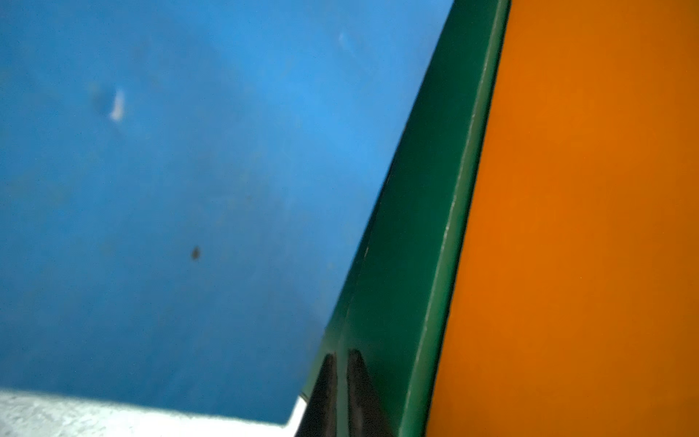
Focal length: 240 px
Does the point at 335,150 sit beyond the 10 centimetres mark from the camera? no
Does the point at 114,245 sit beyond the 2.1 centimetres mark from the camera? yes
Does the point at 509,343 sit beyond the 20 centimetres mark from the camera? no
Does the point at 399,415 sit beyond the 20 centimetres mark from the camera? no
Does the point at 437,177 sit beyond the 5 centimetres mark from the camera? yes
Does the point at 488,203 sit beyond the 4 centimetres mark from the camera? yes
